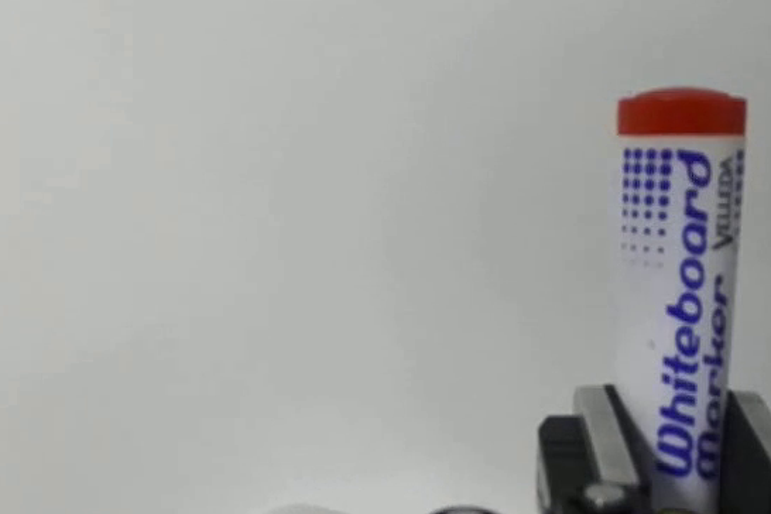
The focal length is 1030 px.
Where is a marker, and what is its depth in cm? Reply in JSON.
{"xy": [679, 283], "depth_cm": 15.7}
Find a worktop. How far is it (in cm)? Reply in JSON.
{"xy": [157, 256], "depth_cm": 26.9}
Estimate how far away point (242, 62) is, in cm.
25.2
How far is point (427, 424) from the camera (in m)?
0.283
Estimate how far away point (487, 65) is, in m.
0.252
